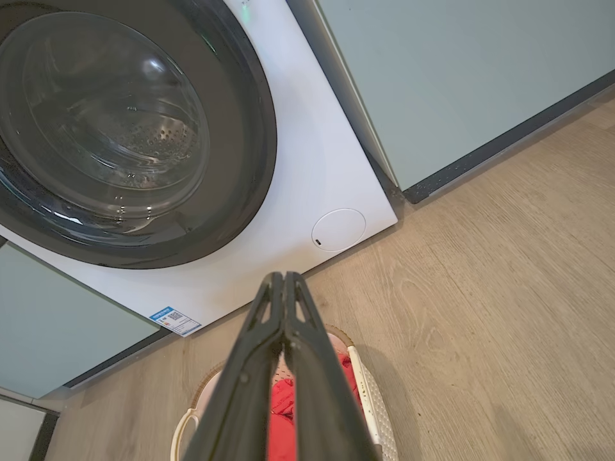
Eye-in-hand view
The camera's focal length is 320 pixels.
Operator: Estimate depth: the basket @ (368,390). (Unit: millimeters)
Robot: ~381 mm
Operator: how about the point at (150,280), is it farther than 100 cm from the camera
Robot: nope
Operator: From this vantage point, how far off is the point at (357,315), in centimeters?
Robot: ~61.9 cm
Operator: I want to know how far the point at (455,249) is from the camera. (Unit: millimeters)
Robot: ~606 mm
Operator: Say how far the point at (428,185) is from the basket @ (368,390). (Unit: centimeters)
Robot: ~43.9 cm
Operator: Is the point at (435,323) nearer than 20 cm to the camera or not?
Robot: nope
